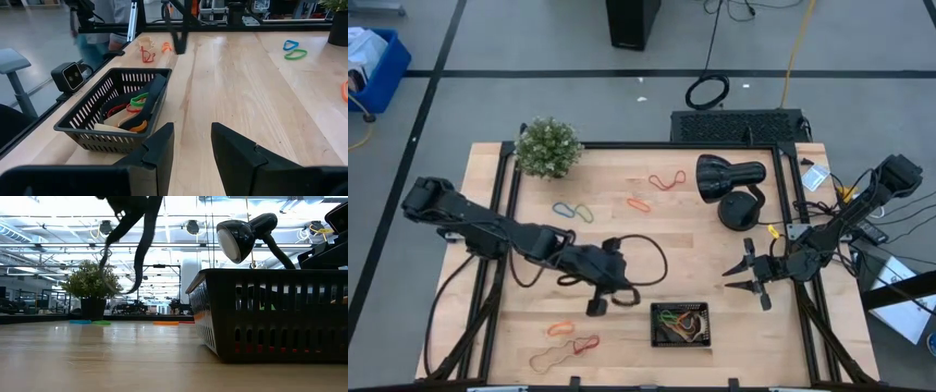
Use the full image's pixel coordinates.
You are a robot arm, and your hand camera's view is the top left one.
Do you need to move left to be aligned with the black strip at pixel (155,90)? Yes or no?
yes
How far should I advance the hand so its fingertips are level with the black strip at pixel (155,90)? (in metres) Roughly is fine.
0.14
